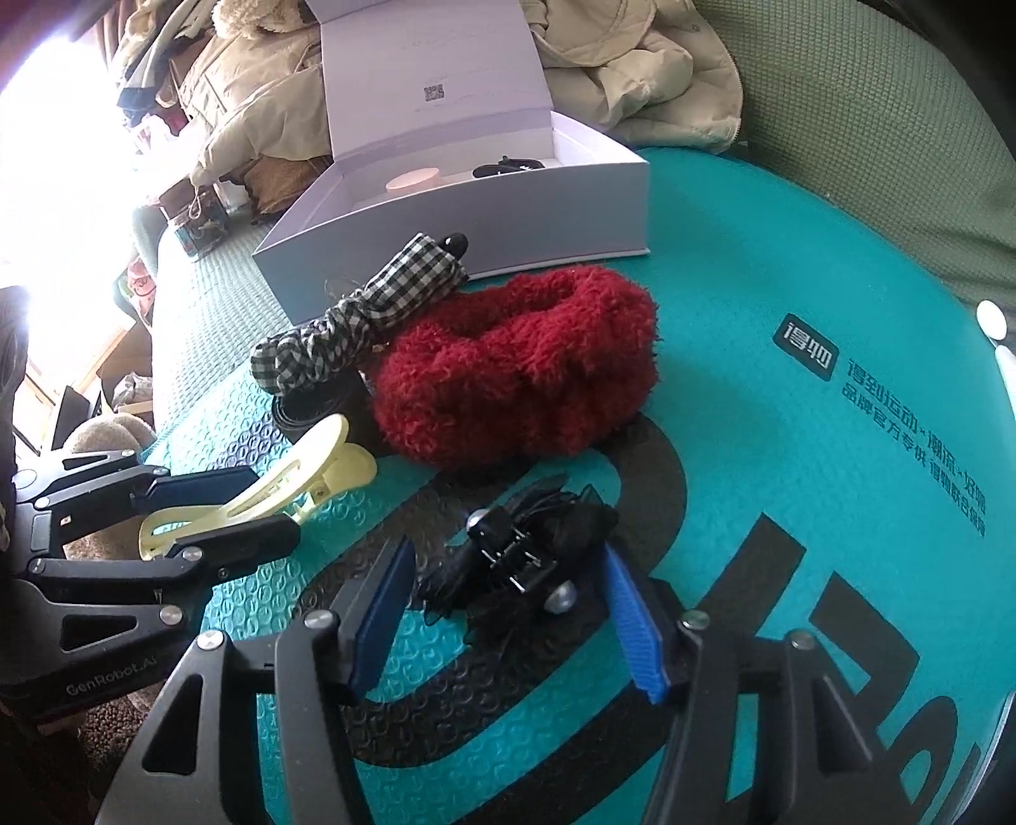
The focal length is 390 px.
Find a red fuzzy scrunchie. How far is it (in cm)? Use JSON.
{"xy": [538, 365], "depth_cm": 12.0}
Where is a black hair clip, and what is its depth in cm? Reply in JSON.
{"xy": [509, 164], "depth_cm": 27.9}
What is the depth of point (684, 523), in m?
0.13
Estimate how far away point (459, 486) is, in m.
0.15
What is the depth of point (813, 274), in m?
0.19
